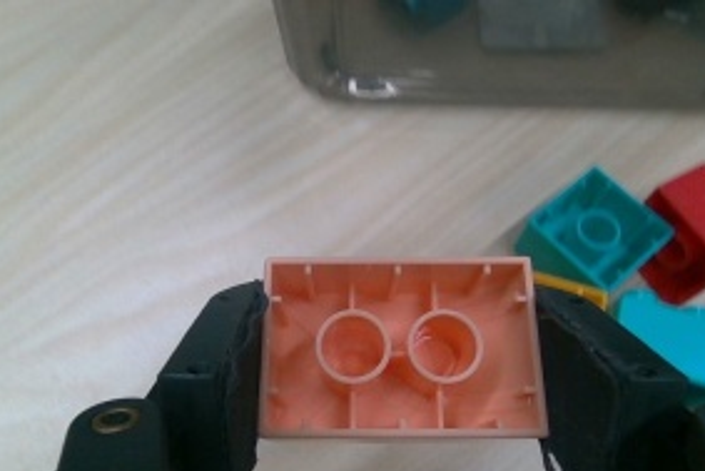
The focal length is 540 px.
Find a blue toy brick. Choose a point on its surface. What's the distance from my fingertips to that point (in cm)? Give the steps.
Where the fingertips would meet: pixel (394, 335), depth: about 11.4 cm
Blue toy brick: pixel (591, 235), depth: about 17.1 cm
Ahead = object depth - fingertip depth = 17.1 - 11.4 = 5.7 cm
Right of the fingertips: about 6.8 cm
Down from the fingertips: about -2.8 cm
Total distance = sqrt(ahead^2 + right^2 + down^2) = sqrt(5.7^2 + 6.8^2 + (-2.8)^2) = 9.3 cm
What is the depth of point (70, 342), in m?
0.174
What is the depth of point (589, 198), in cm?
17.6
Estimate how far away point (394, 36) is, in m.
0.220
